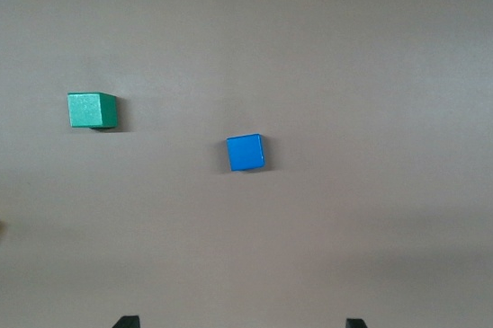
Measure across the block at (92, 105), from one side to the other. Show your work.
Physical size ≈ 5.1 cm
Opposite edges: (92, 93), (92, 128)
Apparent size = 128 - 93 = 35 px
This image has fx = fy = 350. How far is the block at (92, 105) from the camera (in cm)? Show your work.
Distance = focal length * physical size / apparent size = 350 * 5.1 / 35 = 51.0 cm
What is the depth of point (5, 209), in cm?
58.5
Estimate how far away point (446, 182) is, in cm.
56.5
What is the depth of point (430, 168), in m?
0.562
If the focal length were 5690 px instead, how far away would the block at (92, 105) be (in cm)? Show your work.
Distance = focal length * physical size / apparent size = 5690 * 5.1 / 35 = 829.1 cm
